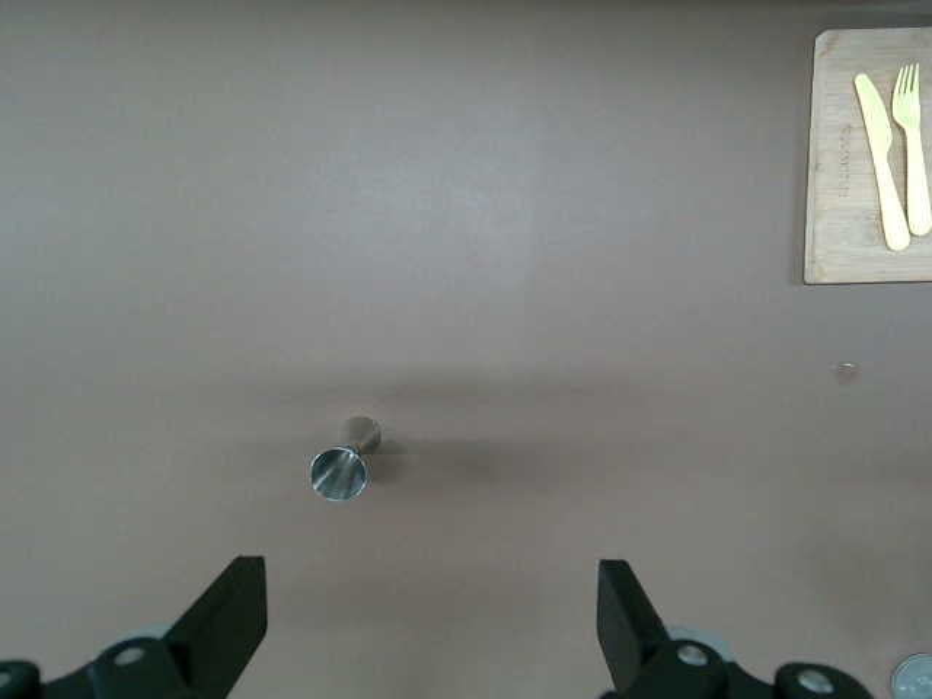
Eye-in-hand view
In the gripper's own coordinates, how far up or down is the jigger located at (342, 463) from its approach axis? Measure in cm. down by 6.0 centimeters
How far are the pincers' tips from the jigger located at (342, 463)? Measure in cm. 34.0 centimeters
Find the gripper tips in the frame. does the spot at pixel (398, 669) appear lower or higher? lower
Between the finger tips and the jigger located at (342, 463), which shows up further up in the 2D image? the jigger located at (342, 463)
